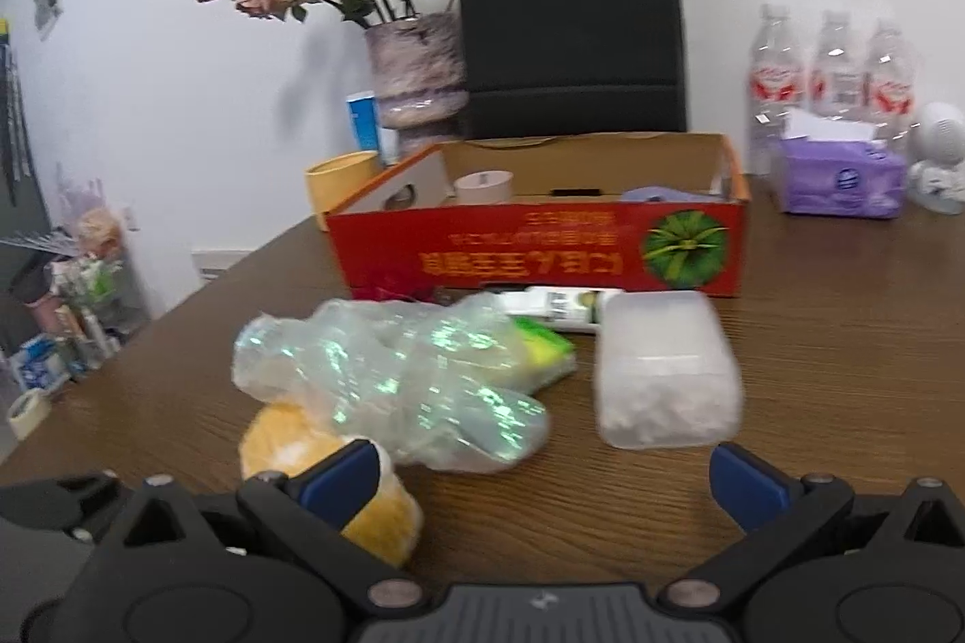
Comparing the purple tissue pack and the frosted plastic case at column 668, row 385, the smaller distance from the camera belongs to the frosted plastic case.
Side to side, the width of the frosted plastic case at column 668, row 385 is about 0.066 meters.
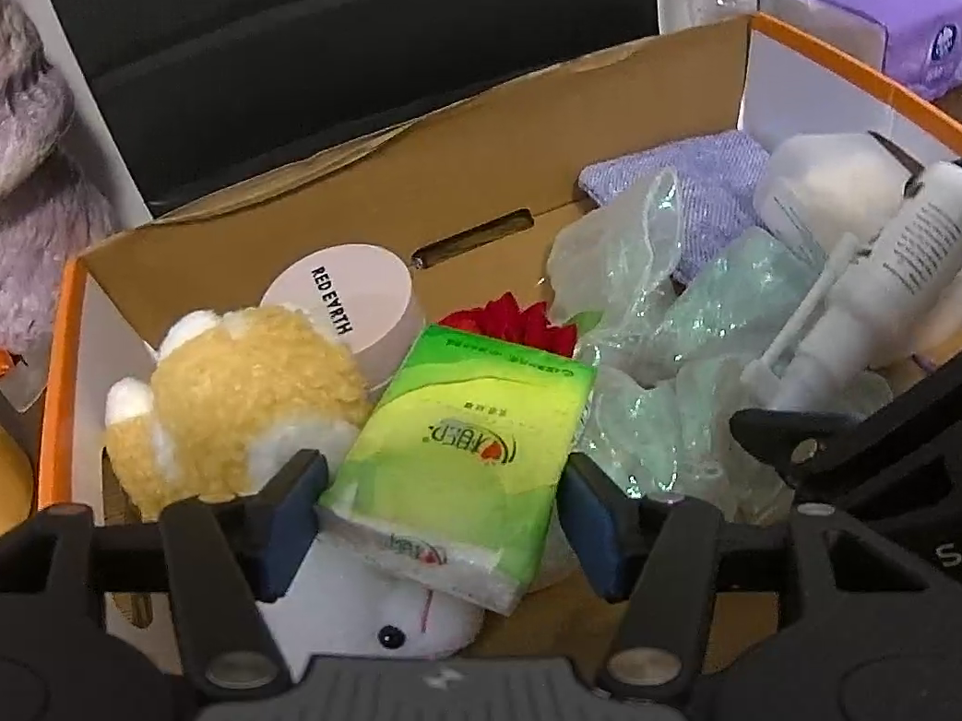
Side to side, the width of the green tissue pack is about 0.046 meters.
